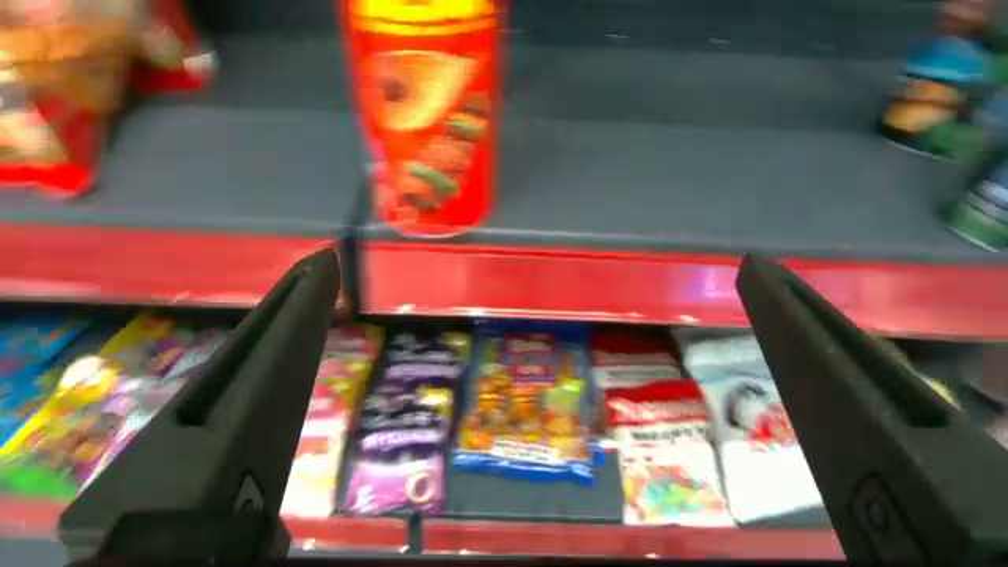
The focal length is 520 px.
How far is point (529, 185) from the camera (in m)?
0.32
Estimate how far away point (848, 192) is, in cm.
32.7
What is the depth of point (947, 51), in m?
0.35
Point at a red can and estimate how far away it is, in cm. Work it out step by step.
Pixel: (421, 117)
Opposite edges: (359, 117), (496, 117)
Span in pixels = 496 - 359 = 137 px
Real span ≈ 6.7 cm
Distance from the camera = focal length × real span / span in pixels = 520 × 6.7 / 137 = 25.4 cm
